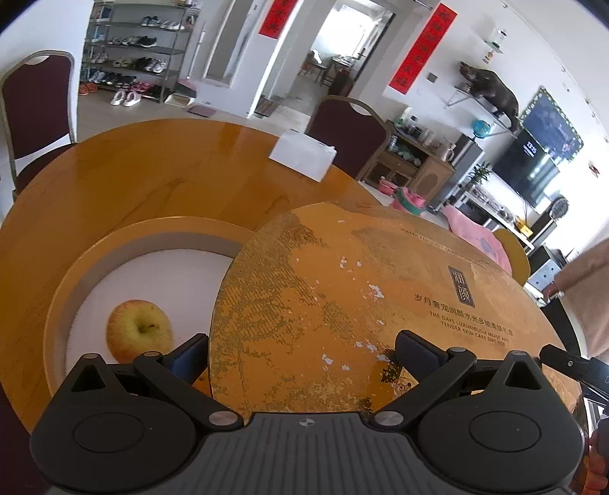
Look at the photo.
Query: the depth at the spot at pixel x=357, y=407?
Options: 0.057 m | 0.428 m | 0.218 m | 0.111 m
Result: 0.111 m
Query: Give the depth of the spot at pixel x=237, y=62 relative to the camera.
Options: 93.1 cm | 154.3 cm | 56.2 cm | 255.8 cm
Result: 255.8 cm
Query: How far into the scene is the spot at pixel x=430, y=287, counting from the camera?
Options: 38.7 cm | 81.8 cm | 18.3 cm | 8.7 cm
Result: 18.3 cm
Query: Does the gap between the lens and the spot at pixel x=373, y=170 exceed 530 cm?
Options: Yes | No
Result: No
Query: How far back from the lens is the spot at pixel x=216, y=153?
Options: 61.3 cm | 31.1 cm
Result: 61.3 cm
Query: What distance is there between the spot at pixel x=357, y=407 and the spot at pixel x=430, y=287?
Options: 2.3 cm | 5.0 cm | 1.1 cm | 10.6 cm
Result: 10.6 cm
